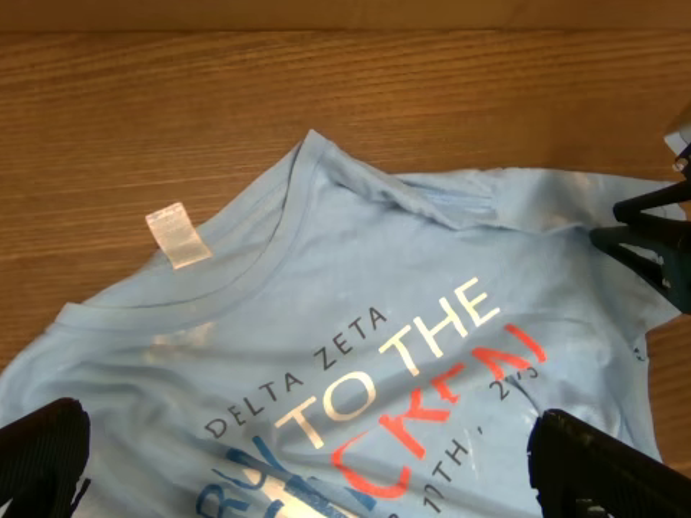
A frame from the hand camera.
Prompt: how much further does the gripper need to advance to be level with the fabric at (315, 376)
(in inches)
Response: It's 7.1 in.

